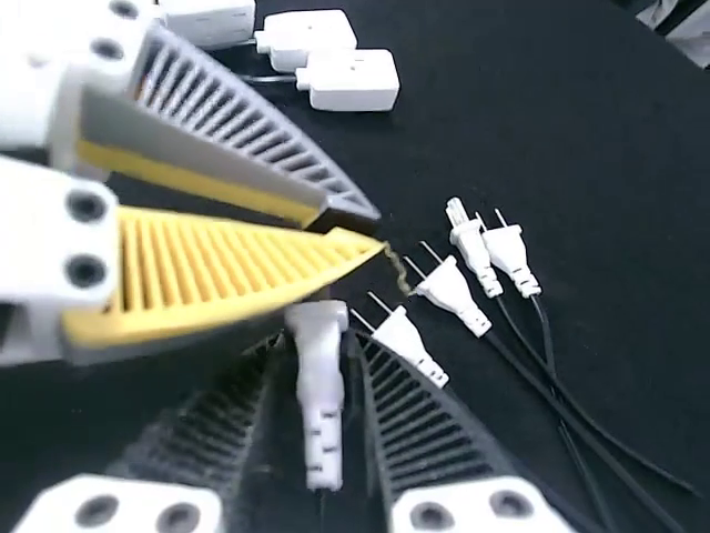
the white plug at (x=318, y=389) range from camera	11.9 cm
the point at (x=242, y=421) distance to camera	9.7 cm
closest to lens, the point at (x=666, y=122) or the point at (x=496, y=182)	the point at (x=496, y=182)
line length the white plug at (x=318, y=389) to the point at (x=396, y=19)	26.1 cm
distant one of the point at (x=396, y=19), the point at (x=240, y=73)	the point at (x=396, y=19)
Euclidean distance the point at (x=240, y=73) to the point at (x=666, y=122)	26.6 cm
